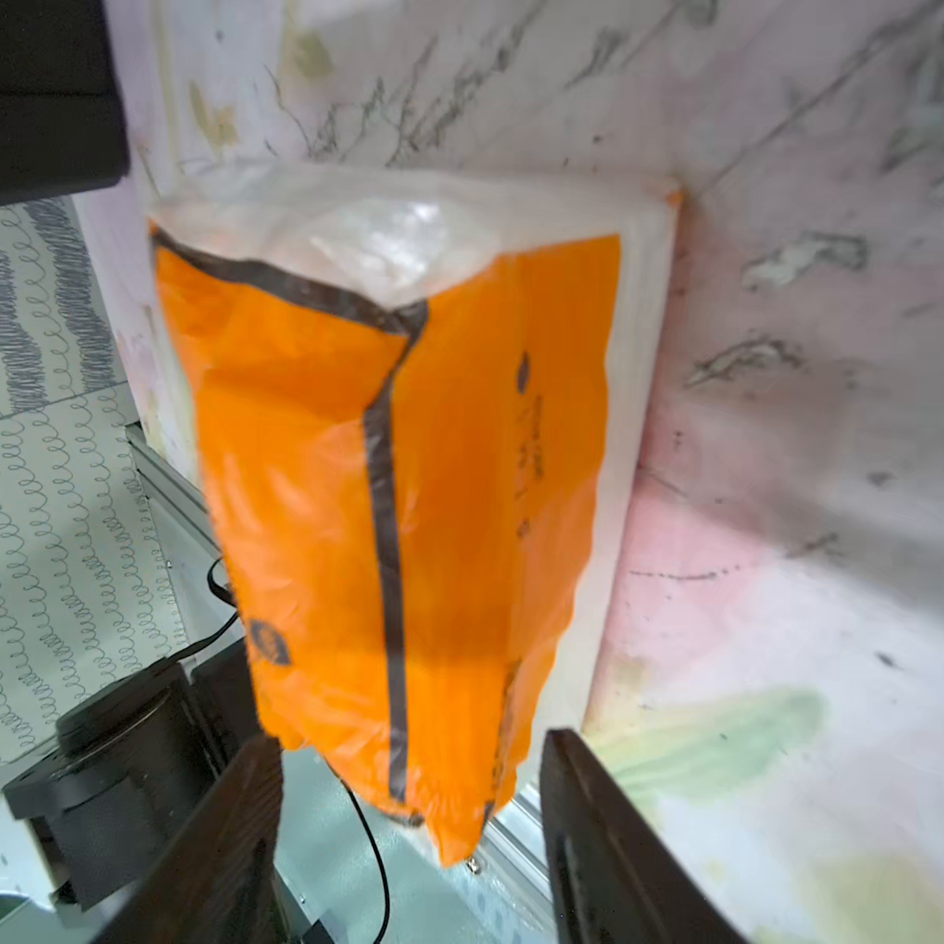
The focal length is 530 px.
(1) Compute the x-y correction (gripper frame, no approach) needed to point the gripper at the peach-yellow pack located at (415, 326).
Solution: Right 0.1 centimetres and up 7.0 centimetres.
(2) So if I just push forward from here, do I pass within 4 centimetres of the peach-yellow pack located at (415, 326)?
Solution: No.
